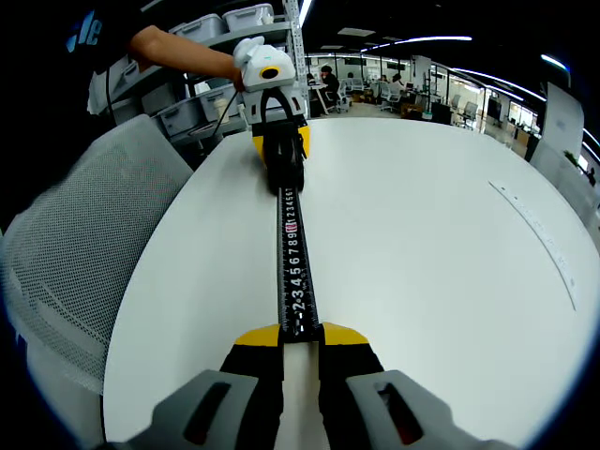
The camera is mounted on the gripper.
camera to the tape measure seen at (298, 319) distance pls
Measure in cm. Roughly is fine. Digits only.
12
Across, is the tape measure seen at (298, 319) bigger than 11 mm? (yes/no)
yes
